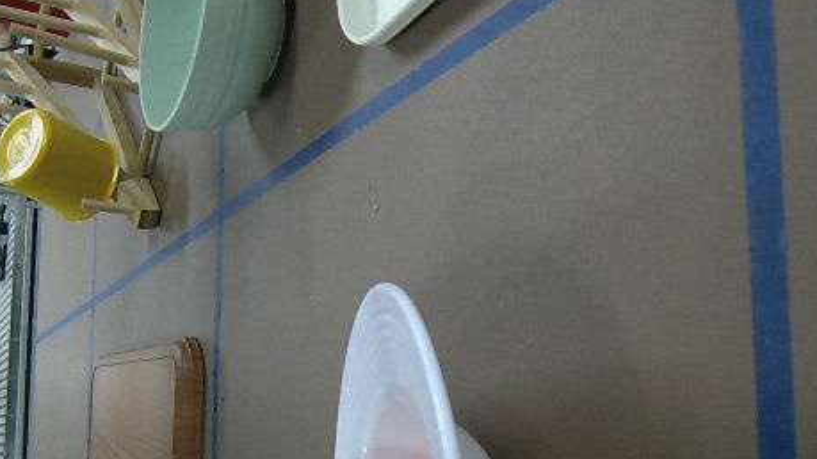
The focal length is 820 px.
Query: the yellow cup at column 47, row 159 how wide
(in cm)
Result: 6.6 cm
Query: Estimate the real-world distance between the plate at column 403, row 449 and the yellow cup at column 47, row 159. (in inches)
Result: 19.5 in
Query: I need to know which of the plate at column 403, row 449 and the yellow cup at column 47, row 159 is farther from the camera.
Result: the yellow cup
